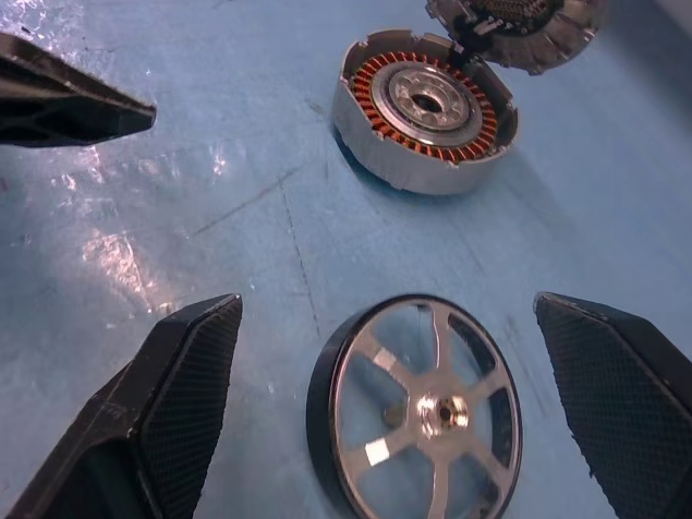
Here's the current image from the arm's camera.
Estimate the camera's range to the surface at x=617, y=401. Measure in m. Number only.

0.074

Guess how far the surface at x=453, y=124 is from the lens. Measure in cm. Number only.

21.9

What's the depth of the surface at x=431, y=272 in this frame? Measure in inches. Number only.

8.2

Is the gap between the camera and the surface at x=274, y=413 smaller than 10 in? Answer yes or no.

Yes.

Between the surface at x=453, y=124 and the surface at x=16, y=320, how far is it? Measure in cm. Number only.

20.6

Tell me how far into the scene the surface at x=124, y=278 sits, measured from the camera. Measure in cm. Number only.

16.6

